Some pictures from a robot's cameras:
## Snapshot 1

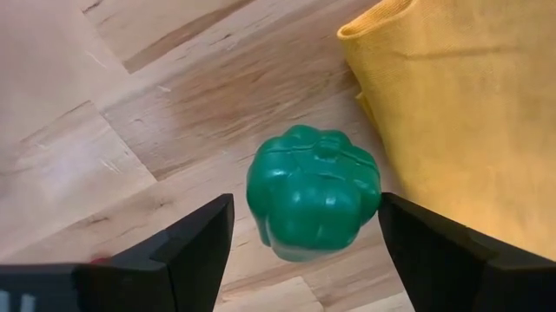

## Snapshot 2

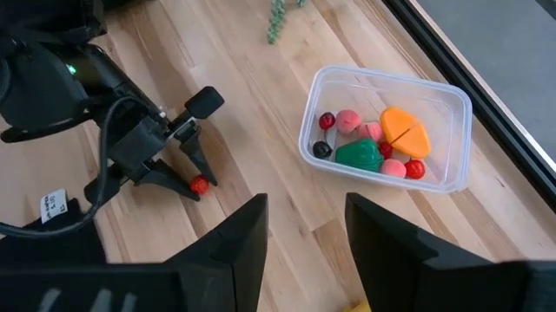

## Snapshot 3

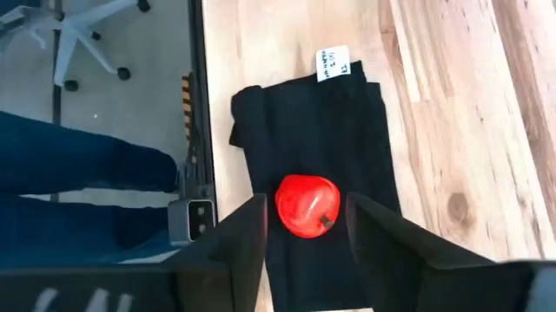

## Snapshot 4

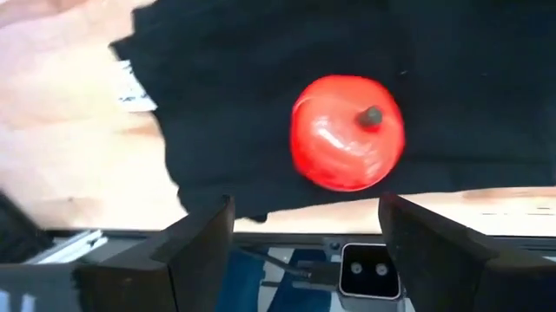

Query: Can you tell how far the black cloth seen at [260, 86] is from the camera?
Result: Roughly 6.5 in
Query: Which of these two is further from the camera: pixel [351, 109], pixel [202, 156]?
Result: Pixel [202, 156]
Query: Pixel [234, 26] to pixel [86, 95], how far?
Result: Roughly 5.7 in
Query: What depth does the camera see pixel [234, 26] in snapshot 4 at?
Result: Roughly 6.0 in
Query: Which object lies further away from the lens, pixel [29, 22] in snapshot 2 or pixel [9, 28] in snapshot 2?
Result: Pixel [29, 22] in snapshot 2
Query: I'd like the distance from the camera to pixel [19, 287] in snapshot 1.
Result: Roughly 1.4 in
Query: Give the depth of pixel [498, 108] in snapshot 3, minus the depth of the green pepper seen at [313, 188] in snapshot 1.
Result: 6.8 in
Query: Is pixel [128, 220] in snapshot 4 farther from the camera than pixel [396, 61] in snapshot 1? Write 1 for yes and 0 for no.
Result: 1
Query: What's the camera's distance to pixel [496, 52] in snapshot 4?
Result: Roughly 4.9 in
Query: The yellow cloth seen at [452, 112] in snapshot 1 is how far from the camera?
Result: Roughly 4.0 in
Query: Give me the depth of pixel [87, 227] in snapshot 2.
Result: Roughly 14.4 in
